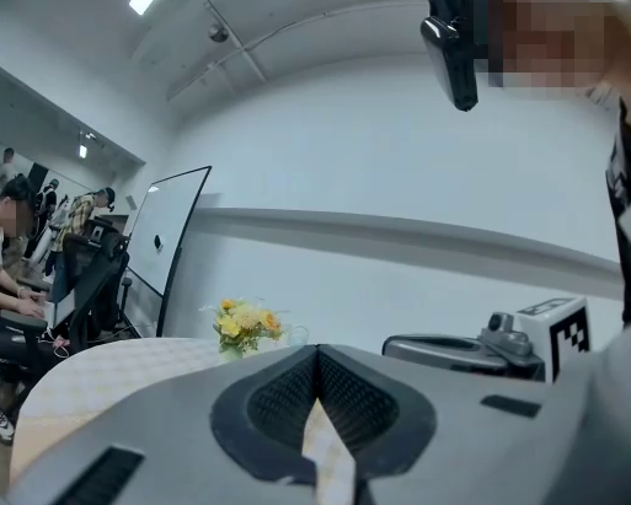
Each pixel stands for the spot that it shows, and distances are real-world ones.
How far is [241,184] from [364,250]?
938mm

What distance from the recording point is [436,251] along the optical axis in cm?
76.2

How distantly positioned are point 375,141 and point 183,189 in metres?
1.386

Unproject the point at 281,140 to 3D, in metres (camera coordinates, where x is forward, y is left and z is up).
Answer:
(1.201, 0.246, 0.806)

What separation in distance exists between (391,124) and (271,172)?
788 mm

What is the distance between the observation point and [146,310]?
139.6 cm

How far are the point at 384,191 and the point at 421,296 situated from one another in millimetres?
505

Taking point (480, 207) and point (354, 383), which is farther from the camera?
point (480, 207)

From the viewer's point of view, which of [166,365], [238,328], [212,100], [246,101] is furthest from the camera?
[212,100]

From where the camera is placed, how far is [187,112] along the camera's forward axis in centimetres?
231.1

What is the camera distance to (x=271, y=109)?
140.8 cm

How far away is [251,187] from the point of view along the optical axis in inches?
45.36

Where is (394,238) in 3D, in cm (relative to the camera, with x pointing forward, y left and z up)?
(85.5, -38.0, 6.5)

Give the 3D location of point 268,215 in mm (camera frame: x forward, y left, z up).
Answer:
(1129, 293, 232)

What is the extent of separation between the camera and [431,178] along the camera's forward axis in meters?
0.733

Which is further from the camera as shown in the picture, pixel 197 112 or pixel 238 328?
pixel 197 112

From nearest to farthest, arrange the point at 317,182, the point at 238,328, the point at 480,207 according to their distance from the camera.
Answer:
1. the point at 238,328
2. the point at 480,207
3. the point at 317,182

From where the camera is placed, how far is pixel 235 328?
36.1cm

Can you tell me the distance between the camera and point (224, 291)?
1176 mm

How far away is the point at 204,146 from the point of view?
170.3cm

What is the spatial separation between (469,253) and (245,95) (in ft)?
8.840

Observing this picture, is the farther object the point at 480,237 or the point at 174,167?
the point at 174,167

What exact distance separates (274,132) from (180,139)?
2.169 m
